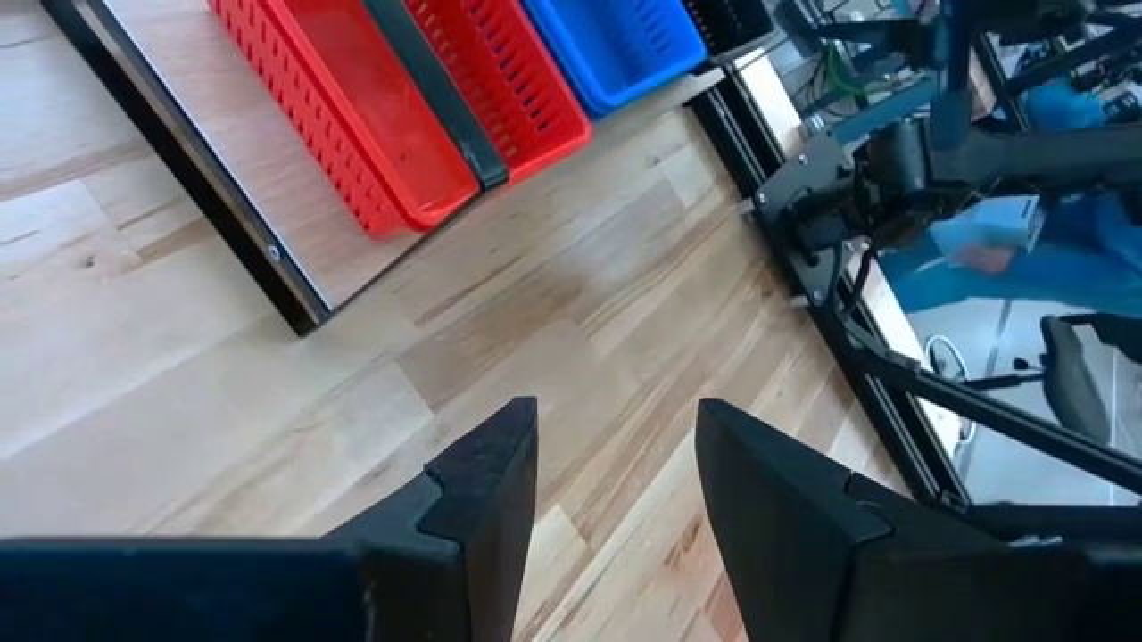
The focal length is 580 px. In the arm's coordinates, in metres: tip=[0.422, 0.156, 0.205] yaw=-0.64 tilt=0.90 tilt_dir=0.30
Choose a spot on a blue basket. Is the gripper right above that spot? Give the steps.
Blue basket: pixel (625, 43)
Spot straight below the gripper: (323, 489)
Gap right in the image ≈ 0.128 m
Gap up in the image ≈ 0.282 m
Image right, in the arm's axes = (cos(yaw), sin(yaw)) = (cos(-0.64), sin(-0.64)) = (0.802, -0.597)
Image up, in the arm's axes = (-sin(yaw), cos(yaw)) = (0.597, 0.802)
Move = gap right × image right + gap up × image up = 0.128 × (0.802, -0.597) + 0.282 × (0.597, 0.802) = (0.271, 0.150) m
Goal = tip + move = (0.422, 0.156) + (0.271, 0.150) = (0.693, 0.306) m
Length of the move = √(0.271² + 0.150²) = 0.310 m
Lined up (within 0.02 m)? 0.310 ≥ 0.02, so no
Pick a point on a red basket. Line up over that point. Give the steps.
Red basket: pixel (482, 36)
Spot straight below the gripper: (323, 489)
Gap right in the image ≈ 0.022 m
Gap up in the image ≈ 0.216 m
Image right, in the arm's axes = (cos(yaw), sin(yaw)) = (cos(-0.64), sin(-0.64)) = (0.802, -0.597)
Image up, in the arm's axes = (-sin(yaw), cos(yaw)) = (0.597, 0.802)
Move = gap right × image right + gap up × image up = 0.022 × (0.802, -0.597) + 0.216 × (0.597, 0.802) = (0.147, 0.160) m
Goal = tip + move = (0.422, 0.156) + (0.147, 0.160) = (0.569, 0.316) m
Length of the move = √(0.147² + 0.160²) = 0.217 m
Lined up before moving (within 0.02 m)? 0.217 ≥ 0.02, so no
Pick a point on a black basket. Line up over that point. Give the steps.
Black basket: pixel (736, 38)
Spot straight below the gripper: (323, 489)
Gap right in the image ≈ 0.208 m
Gap up in the image ≈ 0.313 m
Image right, in the arm's axes = (cos(yaw), sin(yaw)) = (cos(-0.64), sin(-0.64)) = (0.802, -0.597)
Image up, in the arm's axes = (-sin(yaw), cos(yaw)) = (0.597, 0.802)
Move = gap right × image right + gap up × image up = 0.208 × (0.802, -0.597) + 0.313 × (0.597, 0.802) = (0.354, 0.127) m
Goal = tip + move = (0.422, 0.156) + (0.354, 0.127) = (0.776, 0.283) m
Length of the move = √(0.354² + 0.127²) = 0.376 m
Lined up before moving (within 0.02 m)? 0.376 ≥ 0.02, so no
